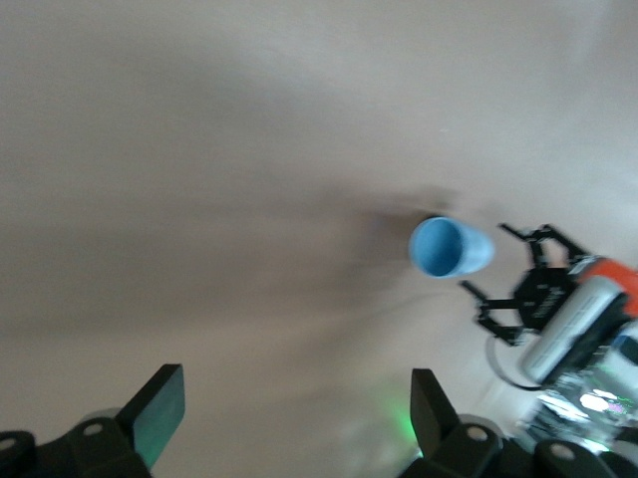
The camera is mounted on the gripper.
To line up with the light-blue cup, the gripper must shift right.
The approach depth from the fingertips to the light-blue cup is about 376 mm.
